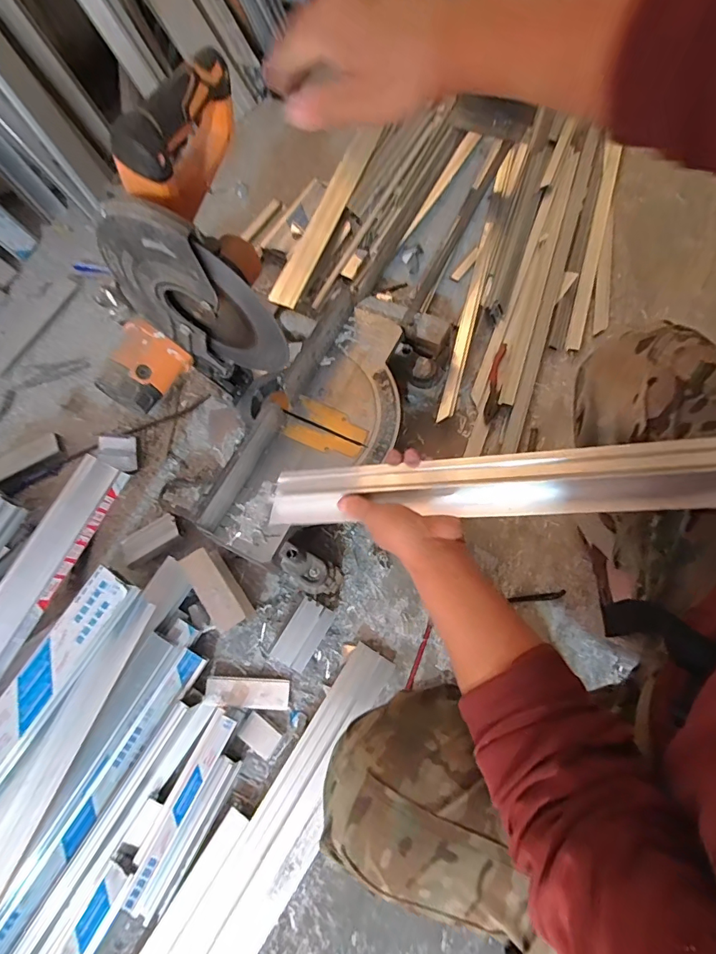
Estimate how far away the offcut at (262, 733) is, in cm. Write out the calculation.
Edge pixels: (242, 723), (276, 749)
True span ≈ 6.9 cm
Span in the image = sqrt((276 - 242)^2 + (749 - 723)^2) = 43 px
Focal length ≈ 450 px
Distance from the camera = focal length * true span / span in the image = 450 * 6.9 / 43 = 72.2 cm
